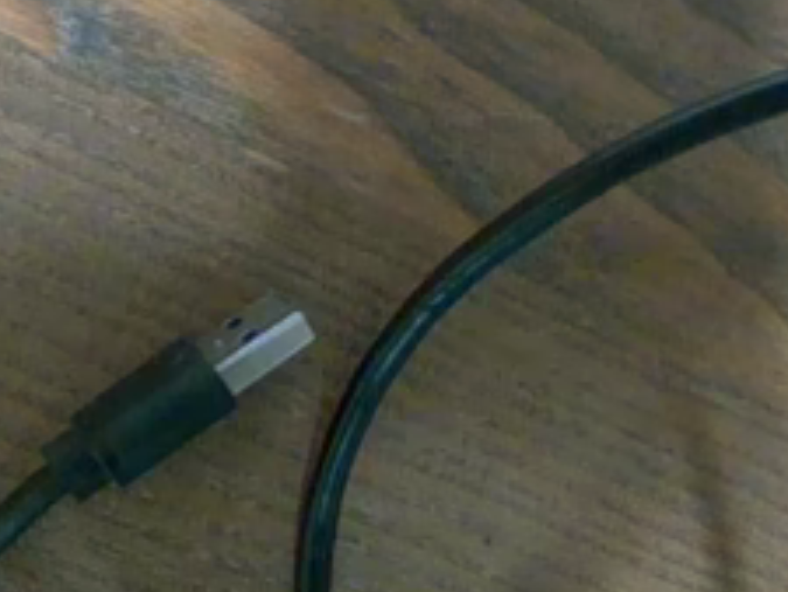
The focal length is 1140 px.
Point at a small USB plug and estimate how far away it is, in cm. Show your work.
Position in the image: (187, 387)
Edge pixels: (61, 477), (292, 313)
Apparent size = sqrt((292 - 61)**2 + (477 - 313)**2) = 283 px
True size ~ 3.6 cm
Distance = focal length * true size / apparent size = 1140 * 3.6 / 283 = 14.5 cm
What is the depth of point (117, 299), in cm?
14.5
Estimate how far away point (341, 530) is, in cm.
15.2
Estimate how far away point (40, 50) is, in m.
0.142
